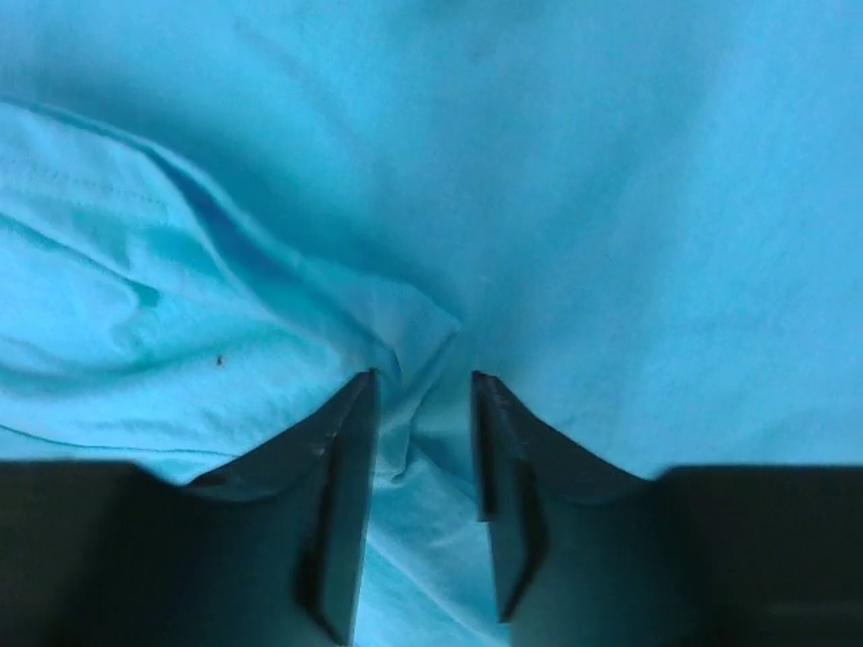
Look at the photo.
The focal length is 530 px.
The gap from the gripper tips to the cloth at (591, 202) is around 67 mm.
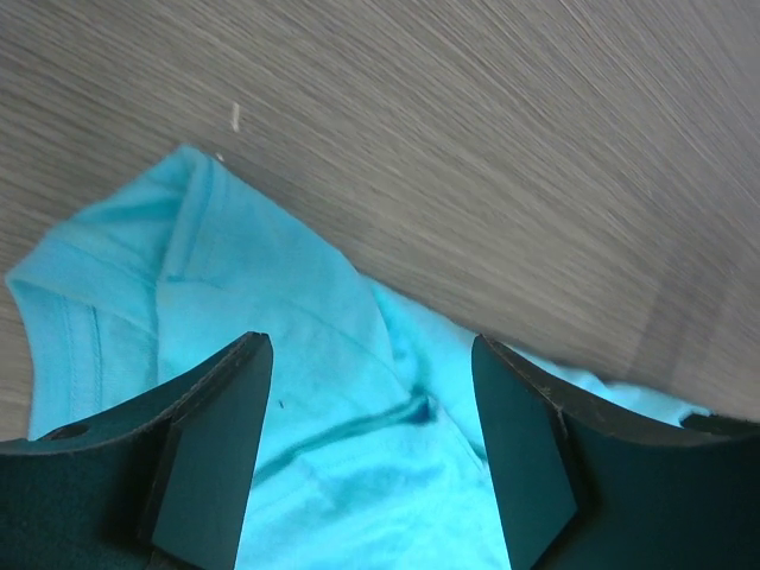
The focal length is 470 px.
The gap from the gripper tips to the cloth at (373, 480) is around 105 mm.
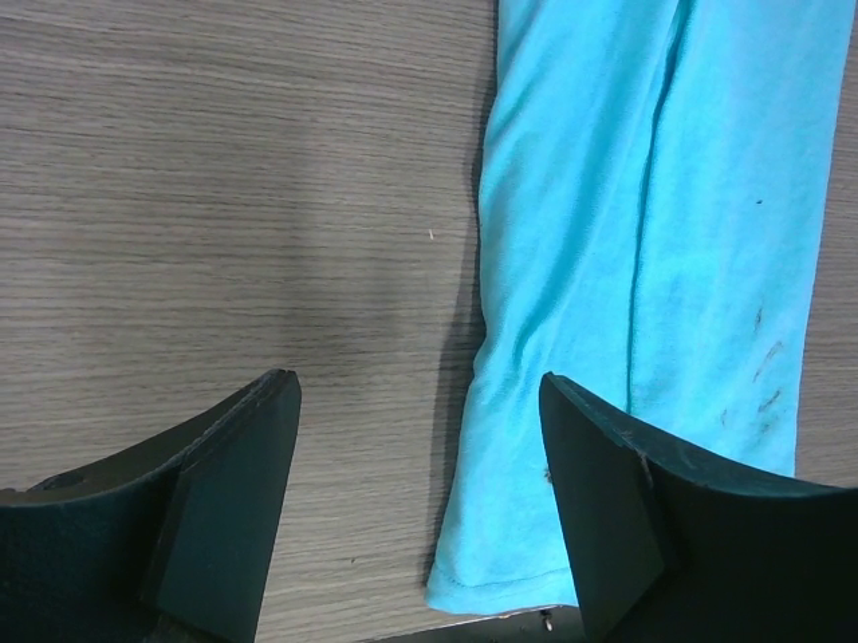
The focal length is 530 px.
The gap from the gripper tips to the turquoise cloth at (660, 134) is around 158 mm.
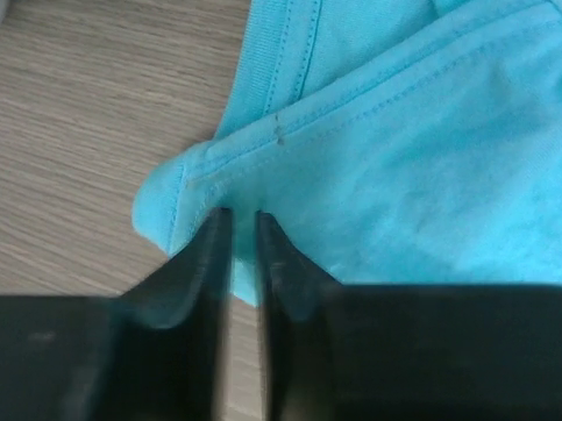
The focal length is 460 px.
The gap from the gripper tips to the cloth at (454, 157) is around 67 mm.
